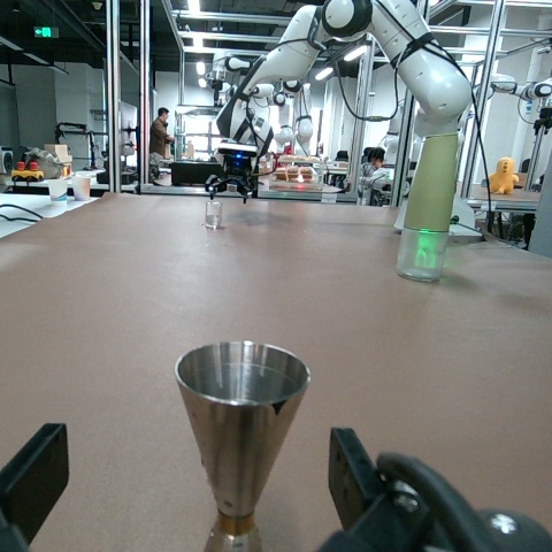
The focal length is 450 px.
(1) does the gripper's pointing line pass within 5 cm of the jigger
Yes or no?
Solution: Yes
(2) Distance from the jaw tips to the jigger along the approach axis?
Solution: 1.2 cm
